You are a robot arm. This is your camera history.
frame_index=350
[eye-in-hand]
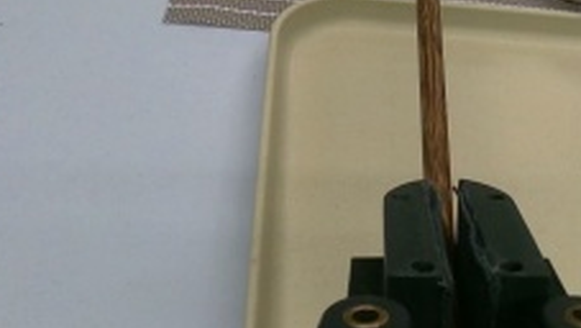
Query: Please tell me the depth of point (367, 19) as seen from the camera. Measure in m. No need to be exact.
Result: 0.24 meters
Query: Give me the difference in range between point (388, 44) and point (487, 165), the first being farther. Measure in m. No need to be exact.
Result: 0.05 meters
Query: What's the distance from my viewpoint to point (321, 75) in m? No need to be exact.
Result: 0.22 meters
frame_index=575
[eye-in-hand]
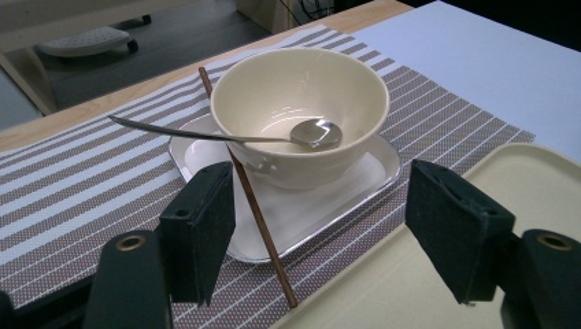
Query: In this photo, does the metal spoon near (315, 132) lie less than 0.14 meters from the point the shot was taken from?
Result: No
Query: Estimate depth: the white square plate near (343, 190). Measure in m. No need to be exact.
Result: 0.23 meters
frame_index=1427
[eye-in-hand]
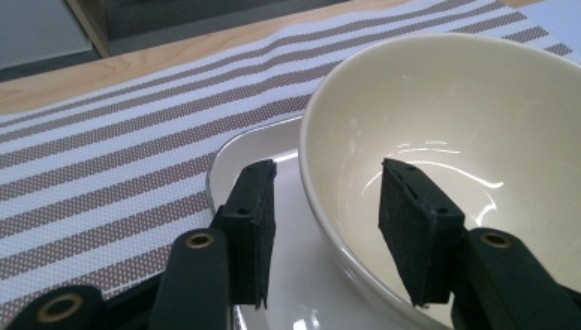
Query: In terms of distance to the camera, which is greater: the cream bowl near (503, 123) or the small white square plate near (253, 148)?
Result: The small white square plate
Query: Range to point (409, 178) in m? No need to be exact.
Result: 0.08 meters
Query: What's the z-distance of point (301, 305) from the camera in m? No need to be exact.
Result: 0.14 meters
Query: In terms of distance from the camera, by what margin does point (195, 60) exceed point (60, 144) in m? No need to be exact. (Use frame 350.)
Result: 0.03 meters
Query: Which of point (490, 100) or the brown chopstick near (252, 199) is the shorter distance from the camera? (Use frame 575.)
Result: The brown chopstick near (252, 199)
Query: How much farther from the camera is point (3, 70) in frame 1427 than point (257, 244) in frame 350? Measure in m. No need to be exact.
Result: 0.96 meters
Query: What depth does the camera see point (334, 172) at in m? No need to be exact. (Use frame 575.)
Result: 0.20 meters
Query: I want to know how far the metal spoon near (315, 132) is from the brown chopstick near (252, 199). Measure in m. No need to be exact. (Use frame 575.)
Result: 0.08 meters
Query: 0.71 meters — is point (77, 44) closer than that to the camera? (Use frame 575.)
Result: No
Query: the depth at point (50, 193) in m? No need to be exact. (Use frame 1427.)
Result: 0.18 meters
